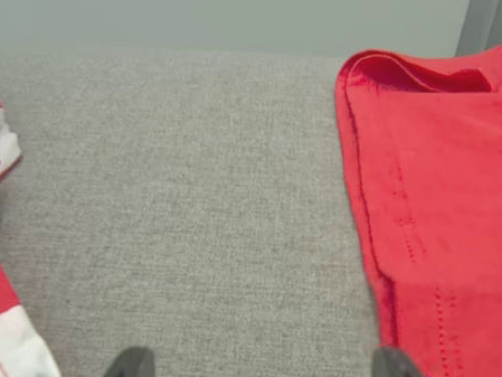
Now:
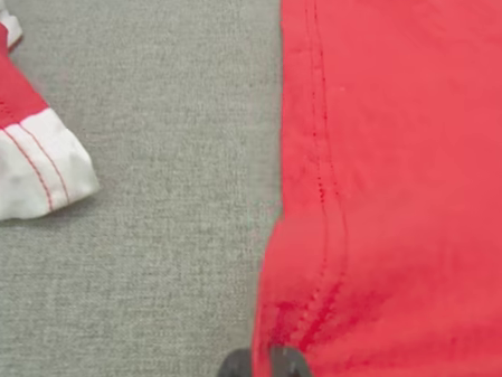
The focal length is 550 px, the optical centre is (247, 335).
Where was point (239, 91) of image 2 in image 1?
[260, 258]
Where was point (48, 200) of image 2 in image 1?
out of view
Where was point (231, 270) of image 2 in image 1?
out of view
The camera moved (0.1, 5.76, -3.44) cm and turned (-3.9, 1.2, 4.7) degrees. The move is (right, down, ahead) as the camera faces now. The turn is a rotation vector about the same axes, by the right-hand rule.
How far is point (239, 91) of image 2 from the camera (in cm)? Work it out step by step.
In image 1: (260, 258)
Lens distortion: small
Without the rotation = (260, 258) rotated by (3.9, -1.2, -4.7) degrees = (241, 219)
Disparity in y = 219 - 91 = 128 px
Pixels from centre = 219 - 335 = -116 px
Depth = (focal length × move down - pixels from centre × move ahead) / disparity = (550 × 5.76 - (-116) × (-3.44)) / 128 = (3168 - 399.04) / 128 = 2768.96 / 128 = 21.6 cm
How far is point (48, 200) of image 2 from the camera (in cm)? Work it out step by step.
In image 1: out of view, so can't triangulate
Depth by eye ≈ 16.1 cm
